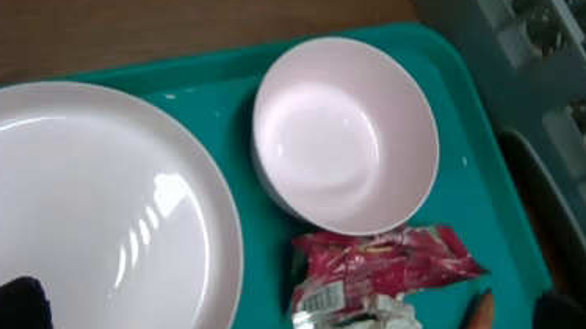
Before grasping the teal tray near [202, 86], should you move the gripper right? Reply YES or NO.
NO

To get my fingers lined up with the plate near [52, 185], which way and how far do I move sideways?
left: 129 millimetres

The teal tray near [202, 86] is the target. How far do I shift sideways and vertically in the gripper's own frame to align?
left: 57 millimetres, down: 48 millimetres

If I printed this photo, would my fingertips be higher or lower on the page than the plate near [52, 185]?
lower

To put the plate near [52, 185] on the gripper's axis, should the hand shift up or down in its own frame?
down

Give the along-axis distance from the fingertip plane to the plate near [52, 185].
approximately 160 millimetres

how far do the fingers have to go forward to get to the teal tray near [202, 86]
approximately 231 millimetres

